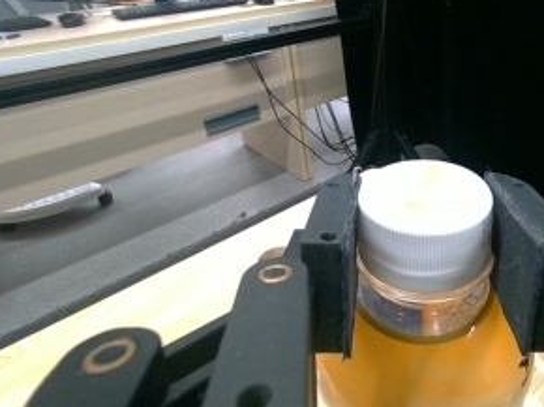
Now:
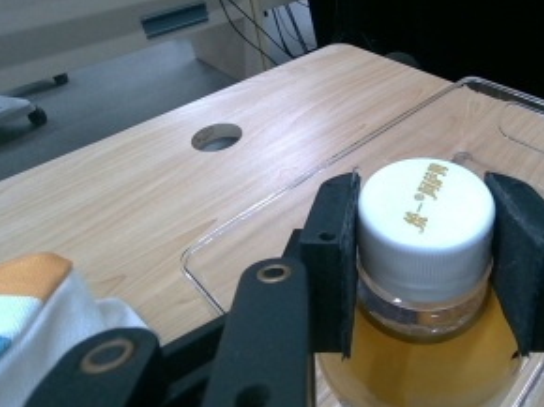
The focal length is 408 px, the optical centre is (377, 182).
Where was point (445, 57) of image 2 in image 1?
[471, 151]
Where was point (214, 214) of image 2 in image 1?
hidden
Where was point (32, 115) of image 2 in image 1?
[102, 197]
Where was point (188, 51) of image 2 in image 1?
[238, 139]
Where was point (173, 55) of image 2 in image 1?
[225, 143]
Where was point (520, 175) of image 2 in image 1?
hidden
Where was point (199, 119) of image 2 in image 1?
[263, 241]
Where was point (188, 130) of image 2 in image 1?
[254, 251]
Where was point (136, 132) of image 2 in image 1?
[213, 252]
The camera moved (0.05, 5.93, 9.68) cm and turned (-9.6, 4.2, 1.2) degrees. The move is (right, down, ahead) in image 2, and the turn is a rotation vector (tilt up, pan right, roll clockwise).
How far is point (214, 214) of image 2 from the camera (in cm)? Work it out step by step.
In image 1: hidden, so can't triangulate
Estimated depth ≈ 32.5 cm
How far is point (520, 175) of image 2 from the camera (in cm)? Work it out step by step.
In image 1: hidden, so can't triangulate
Estimated depth ≈ 35.7 cm
